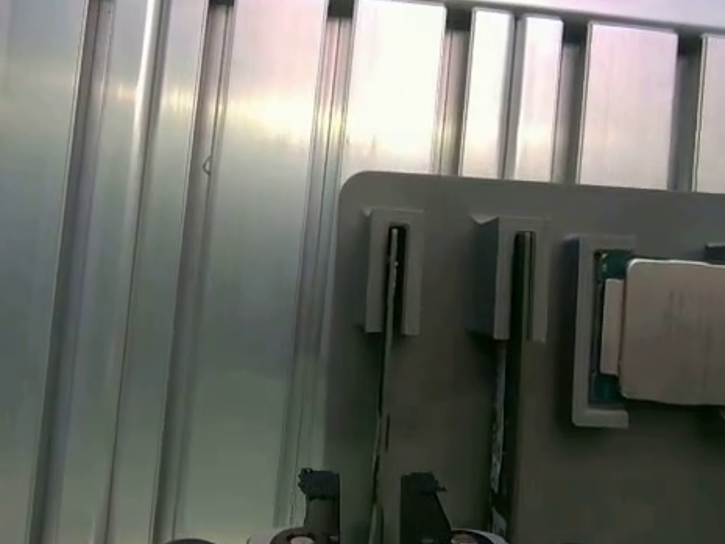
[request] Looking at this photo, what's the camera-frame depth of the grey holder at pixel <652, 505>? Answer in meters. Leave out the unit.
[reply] 0.197
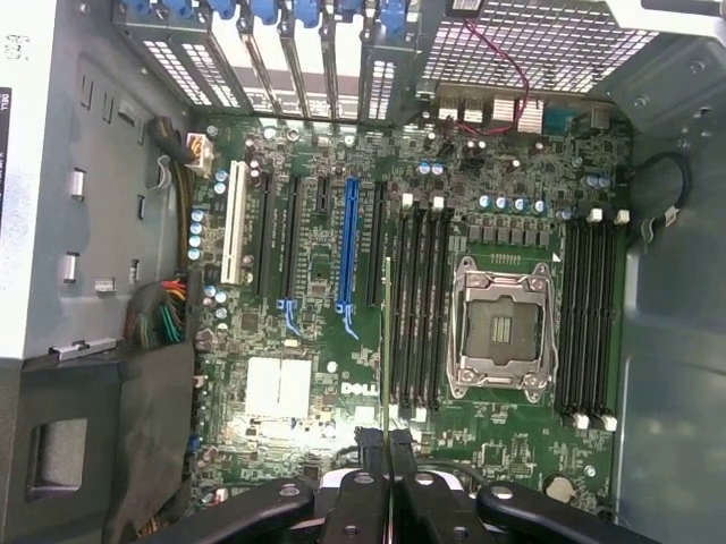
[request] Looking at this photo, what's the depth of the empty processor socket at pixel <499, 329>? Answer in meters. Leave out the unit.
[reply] 0.325
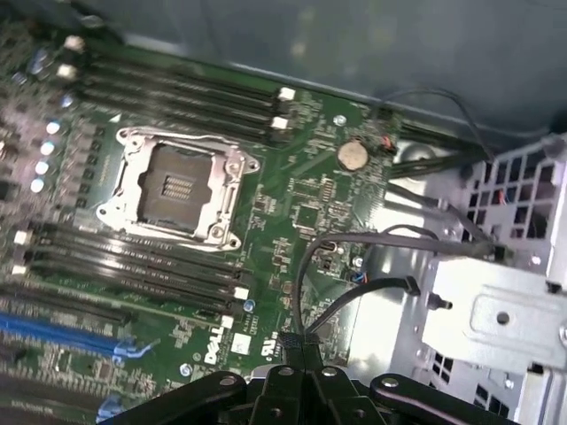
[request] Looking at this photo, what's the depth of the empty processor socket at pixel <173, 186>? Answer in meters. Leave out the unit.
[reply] 0.243
